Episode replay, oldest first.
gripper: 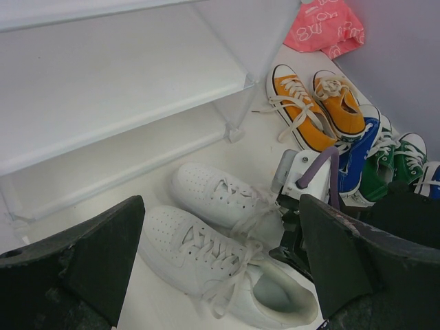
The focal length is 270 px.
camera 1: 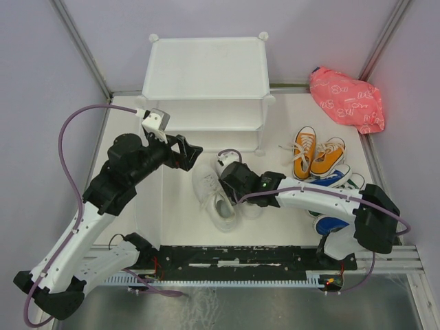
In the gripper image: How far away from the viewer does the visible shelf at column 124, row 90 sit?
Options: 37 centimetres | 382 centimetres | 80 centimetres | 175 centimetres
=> 37 centimetres
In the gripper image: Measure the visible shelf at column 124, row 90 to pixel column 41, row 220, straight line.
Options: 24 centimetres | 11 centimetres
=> 24 centimetres
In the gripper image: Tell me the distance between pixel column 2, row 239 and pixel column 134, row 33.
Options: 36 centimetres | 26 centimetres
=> 36 centimetres
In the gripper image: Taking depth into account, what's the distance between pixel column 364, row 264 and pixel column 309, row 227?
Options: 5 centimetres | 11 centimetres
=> 5 centimetres
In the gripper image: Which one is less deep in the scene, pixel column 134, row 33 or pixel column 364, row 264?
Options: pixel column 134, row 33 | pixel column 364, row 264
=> pixel column 364, row 264
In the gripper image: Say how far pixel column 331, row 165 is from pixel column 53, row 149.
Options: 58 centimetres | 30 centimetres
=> 30 centimetres
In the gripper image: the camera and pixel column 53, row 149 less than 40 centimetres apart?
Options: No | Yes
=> Yes
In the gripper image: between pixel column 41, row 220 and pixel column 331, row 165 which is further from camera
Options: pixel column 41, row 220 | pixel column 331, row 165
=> pixel column 41, row 220
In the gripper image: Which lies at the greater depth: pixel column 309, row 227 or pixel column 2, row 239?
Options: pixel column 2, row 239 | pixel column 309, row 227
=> pixel column 2, row 239
